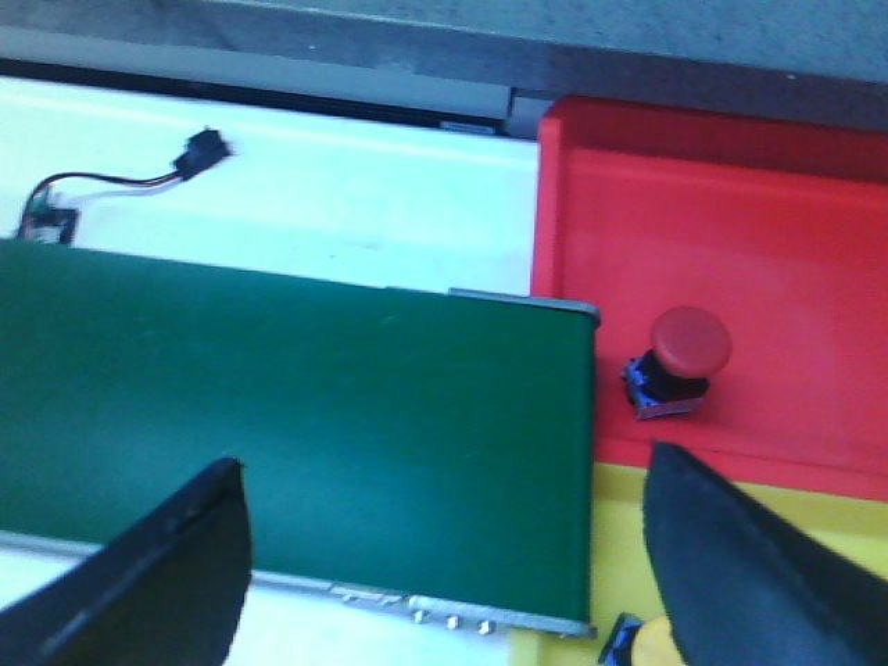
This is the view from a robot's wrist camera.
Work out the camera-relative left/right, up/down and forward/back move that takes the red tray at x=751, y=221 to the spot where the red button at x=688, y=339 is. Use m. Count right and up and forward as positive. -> (-0.086, -0.074, -0.125)
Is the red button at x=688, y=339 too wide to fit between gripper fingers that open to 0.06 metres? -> no
